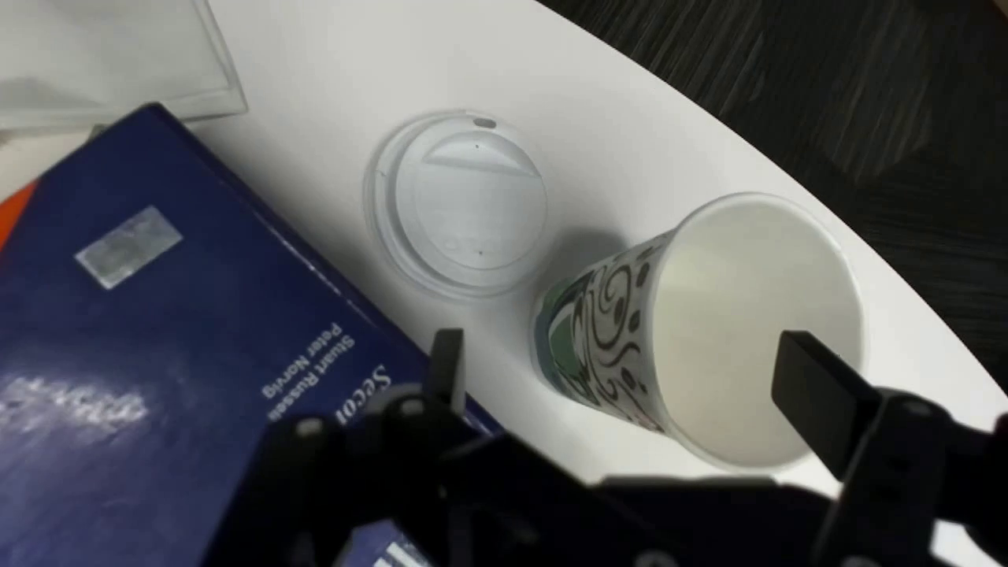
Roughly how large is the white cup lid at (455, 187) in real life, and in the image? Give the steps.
True size ≈ 8.1 cm
Opposite edges: (450, 112), (463, 298)
Size in the image = √((463 − 450)² + (298 − 112)²) = 186 px
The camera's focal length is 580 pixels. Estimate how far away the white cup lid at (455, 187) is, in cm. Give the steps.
Distance from the camera = focal length × true size / size in the image = 580 × 8.1 / 186 = 25.3 cm
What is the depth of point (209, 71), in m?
0.216
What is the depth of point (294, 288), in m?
0.183
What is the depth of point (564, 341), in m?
0.227
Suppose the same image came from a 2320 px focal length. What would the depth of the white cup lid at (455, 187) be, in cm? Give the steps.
Distance from the camera = focal length × true size / size in the image = 2320 × 8.1 / 186 = 101.0 cm
